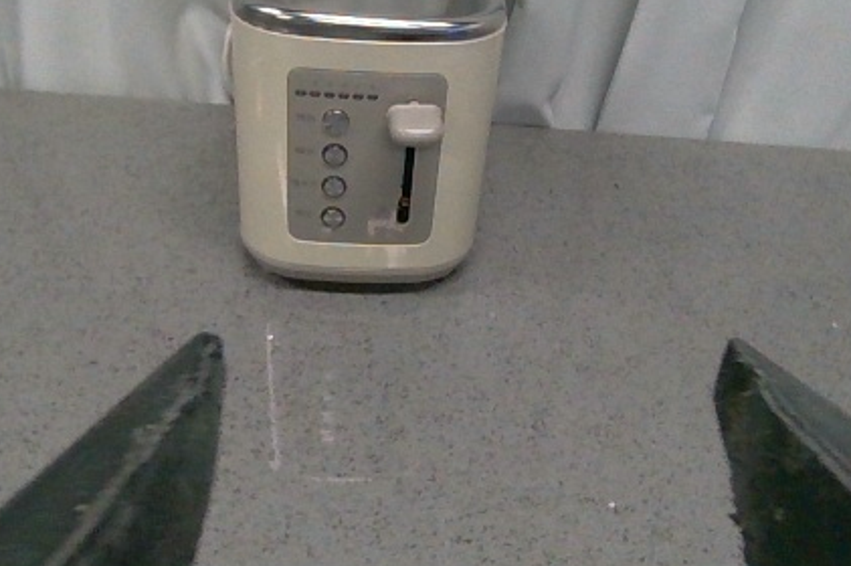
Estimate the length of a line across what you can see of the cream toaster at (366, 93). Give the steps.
Actual size ≈ 14.2 cm
Edge pixels: (233, 85), (491, 101)
Size in the image = √((491 − 233)² + (101 − 85)²) = 258 px
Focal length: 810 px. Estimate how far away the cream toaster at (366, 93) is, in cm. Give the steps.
Depth = focal length × actual size ÷ size in the image = 810 × 14.2 ÷ 258 = 44.6 cm
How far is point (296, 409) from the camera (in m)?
0.428
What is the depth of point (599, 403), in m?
0.443
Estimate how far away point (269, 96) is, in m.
0.432
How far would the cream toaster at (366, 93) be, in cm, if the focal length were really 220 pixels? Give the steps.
Depth = focal length × actual size ÷ size in the image = 220 × 14.2 ÷ 258 = 12.1 cm
